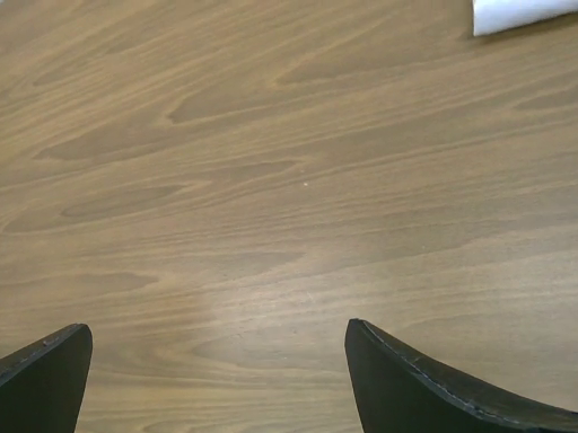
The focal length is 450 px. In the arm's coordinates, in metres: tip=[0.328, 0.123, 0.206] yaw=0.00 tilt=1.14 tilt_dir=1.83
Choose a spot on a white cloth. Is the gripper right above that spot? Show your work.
White cloth: pixel (495, 16)
Going straight down, the gripper lands at: (355, 345)
Gap right in the image: about 0.105 m
Gap up in the image: about 0.197 m
Image right, in the arm's axes = (cos(yaw), sin(yaw)) = (cos(0.00), sin(0.00)) = (1.000, 0.000)
Image up, in the arm's axes = (-sin(yaw), cos(yaw)) = (0.000, 1.000)
Move = gap right * image right + gap up * image up = 0.105 * (1.000, 0.000) + 0.197 * (0.000, 1.000) = (0.105, 0.197) m
New position = tip + move = (0.328, 0.123) + (0.105, 0.197) = (0.433, 0.320) m
Distance to move = sqrt(0.105^2 + 0.197^2) = 0.223 m
Lined up (within 0.02 m)? 0.223 >= 0.02, so no
